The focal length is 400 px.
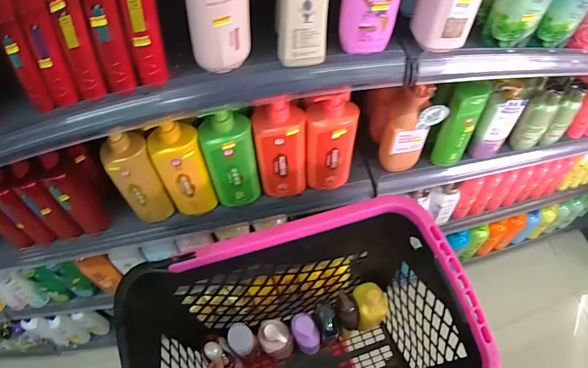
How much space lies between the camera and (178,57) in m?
0.531

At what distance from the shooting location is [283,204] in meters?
0.856

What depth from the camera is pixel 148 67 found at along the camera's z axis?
0.472 meters

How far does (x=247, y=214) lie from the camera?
866 mm

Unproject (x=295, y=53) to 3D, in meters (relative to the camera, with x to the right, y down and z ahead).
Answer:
(-0.005, -0.163, 0.484)

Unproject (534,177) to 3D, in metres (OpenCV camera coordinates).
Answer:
(0.710, -0.019, 1.019)

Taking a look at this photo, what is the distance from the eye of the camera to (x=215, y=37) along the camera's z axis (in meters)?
0.445

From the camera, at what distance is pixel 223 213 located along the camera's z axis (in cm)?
84.4

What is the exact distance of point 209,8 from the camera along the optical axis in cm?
41.5

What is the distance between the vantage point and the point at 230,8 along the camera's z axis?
1.390 feet

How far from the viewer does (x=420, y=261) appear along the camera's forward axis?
0.687 metres

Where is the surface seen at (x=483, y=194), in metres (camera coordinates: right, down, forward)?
(0.538, 0.031, 1.033)
